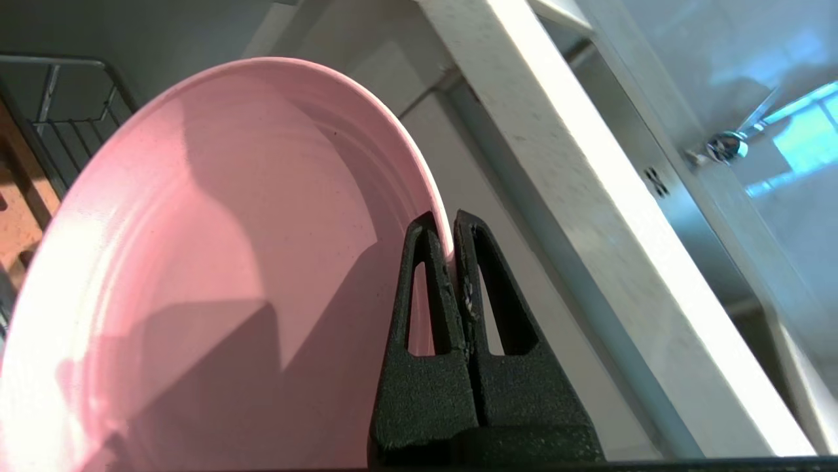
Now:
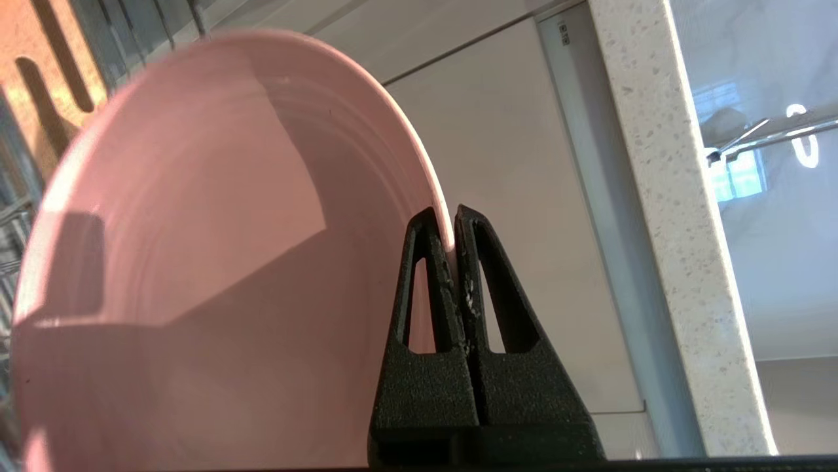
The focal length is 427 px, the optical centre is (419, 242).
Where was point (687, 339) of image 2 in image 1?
[660, 364]
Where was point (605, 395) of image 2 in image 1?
[609, 432]
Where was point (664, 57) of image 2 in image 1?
[540, 104]
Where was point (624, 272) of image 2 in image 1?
[584, 305]
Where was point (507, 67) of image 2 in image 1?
[421, 141]
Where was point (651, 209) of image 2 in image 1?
[579, 242]
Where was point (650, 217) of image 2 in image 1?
[581, 250]
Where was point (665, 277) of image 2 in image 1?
[616, 305]
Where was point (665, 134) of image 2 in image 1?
[566, 171]
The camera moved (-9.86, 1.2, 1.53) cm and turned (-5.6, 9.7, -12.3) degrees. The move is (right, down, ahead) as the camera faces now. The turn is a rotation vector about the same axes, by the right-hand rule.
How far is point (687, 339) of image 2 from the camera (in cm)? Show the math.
Same point in image 1: (660, 364)
Lens distortion: small
With the camera's turn undone = (660, 364) rotated by (5.6, -9.7, 12.3) degrees = (544, 350)
Disparity in x = 544 - 687 = -143 px
Pixels from centre = 544 - 419 = 125 px
Depth = (focal length * move right - pixels from centre * move ahead) / disparity = (427 * (-9.86) - 125 * 1.53) / (-143) = (-4210.22 - 191.25) / (-143) = -4401.47 / (-143) = 30.8 cm
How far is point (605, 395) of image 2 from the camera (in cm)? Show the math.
Same point in image 1: (609, 432)
Lens distortion: small
With the camera's turn undone = (609, 432) rotated by (5.6, -9.7, 12.3) degrees = (487, 401)
Disparity in x = 487 - 605 = -118 px
Pixels from centre = 487 - 419 = 68 px
Depth = (focal length * move right - pixels from centre * move ahead) / disparity = (427 * (-9.86) - 68 * 1.53) / (-118) = (-4210.22 - 104.04) / (-118) = -4314.26 / (-118) = 36.6 cm
